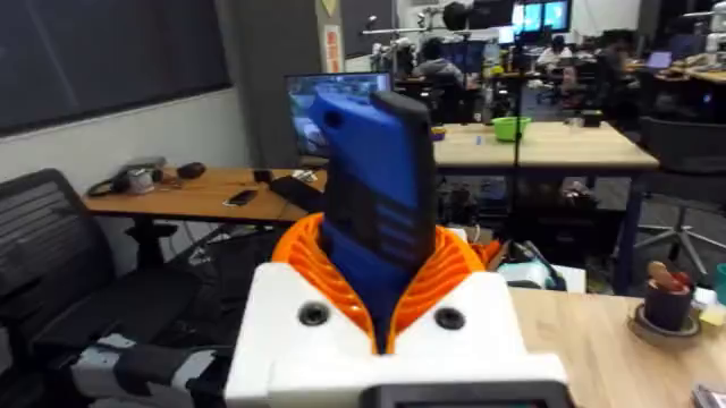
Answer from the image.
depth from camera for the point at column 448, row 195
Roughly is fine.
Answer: 303 cm
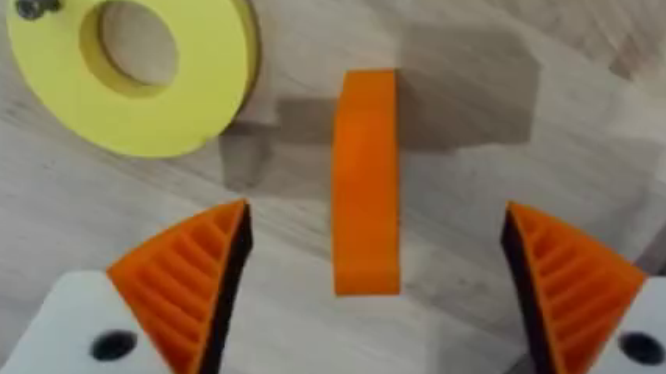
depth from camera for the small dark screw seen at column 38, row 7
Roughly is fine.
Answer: 20 cm
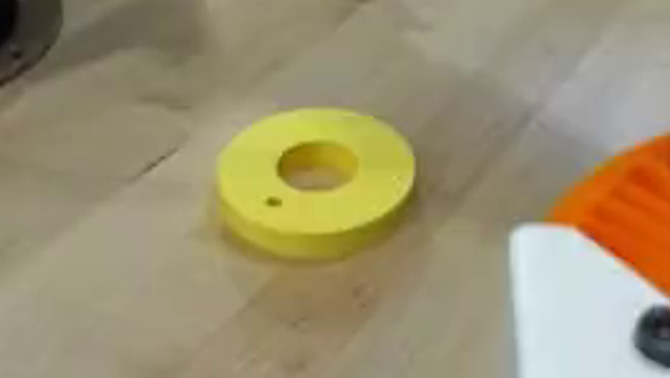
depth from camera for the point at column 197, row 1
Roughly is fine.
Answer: 57 cm
